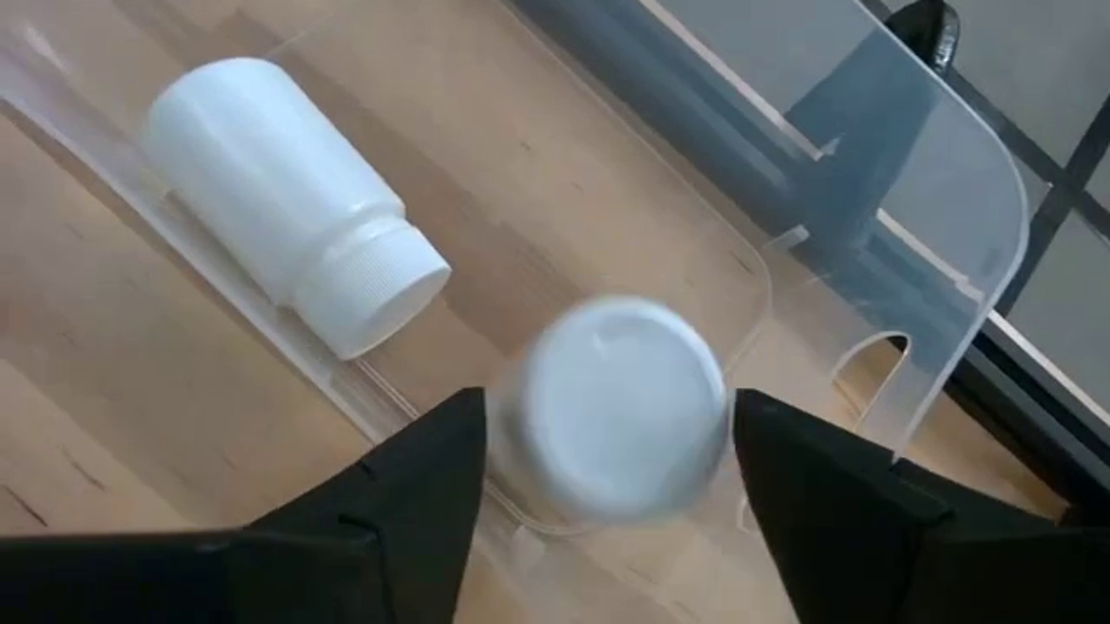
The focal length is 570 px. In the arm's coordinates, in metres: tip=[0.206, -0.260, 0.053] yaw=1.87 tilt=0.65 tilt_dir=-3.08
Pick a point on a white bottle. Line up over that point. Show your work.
White bottle: at (274, 181)
Going straight down, the gripper lands at: (620, 410)
Offset right in the picture ≈ -0.073 m
Offset up in the picture ≈ 0.049 m
Picture right, in the arm's axes = (cos(yaw), sin(yaw)) = (cos(1.87), sin(1.87)) = (-0.295, 0.956)
Picture up, in the arm's axes = (-sin(yaw), cos(yaw)) = (-0.956, -0.295)
Move = offset right · picture right + offset up · picture up = -0.073 · (-0.295, 0.956) + 0.049 · (-0.956, -0.295) = (-0.025, -0.084) m
Goal = tip + move = (0.206, -0.260) + (-0.025, -0.084) = (0.181, -0.344) m
Distance to move = √((-0.025)² + (-0.084)²) = 0.088 m
Lined up before moving (within 0.02 m)? 0.088 ≥ 0.02, so no
